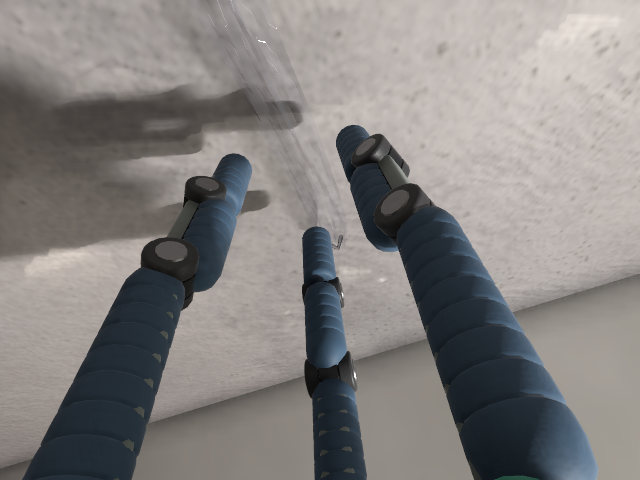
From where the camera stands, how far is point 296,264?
288 mm

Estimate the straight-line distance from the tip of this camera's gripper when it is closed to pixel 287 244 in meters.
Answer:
0.11

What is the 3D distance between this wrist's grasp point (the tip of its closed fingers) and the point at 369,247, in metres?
0.13

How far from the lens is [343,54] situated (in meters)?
0.18

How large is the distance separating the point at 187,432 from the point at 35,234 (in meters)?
0.33

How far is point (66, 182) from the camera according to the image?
0.21 m

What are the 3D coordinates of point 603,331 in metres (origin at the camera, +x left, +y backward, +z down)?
(-0.276, -0.340, 0.089)

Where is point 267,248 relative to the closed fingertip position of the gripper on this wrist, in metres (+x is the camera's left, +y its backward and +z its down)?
(0.032, -0.105, 0.027)

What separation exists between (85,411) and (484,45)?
0.22m

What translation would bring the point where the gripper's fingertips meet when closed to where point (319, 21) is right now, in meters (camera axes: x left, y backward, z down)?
(-0.008, -0.003, -0.085)

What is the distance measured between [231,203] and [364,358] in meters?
0.33

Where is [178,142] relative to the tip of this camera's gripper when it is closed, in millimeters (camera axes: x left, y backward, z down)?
(73, -37, -36)

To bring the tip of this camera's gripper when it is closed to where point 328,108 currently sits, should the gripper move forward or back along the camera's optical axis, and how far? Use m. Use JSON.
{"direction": "forward", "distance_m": 0.033}

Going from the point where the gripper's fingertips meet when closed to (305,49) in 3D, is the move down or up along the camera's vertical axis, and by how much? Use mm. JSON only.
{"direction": "up", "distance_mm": 76}

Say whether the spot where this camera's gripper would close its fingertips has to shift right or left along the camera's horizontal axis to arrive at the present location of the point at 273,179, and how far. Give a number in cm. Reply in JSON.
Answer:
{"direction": "left", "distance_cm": 2.2}

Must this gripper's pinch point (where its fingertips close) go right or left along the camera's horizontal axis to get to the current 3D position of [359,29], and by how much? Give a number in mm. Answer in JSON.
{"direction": "right", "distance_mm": 28}

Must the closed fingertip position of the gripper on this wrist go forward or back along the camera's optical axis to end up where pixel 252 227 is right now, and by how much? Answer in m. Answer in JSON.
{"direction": "forward", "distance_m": 0.088}

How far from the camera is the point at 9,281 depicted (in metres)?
0.26

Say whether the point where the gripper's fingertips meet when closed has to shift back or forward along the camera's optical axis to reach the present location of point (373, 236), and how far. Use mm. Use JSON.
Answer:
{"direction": "back", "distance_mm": 67}

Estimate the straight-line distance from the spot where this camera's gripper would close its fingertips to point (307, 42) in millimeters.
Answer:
79
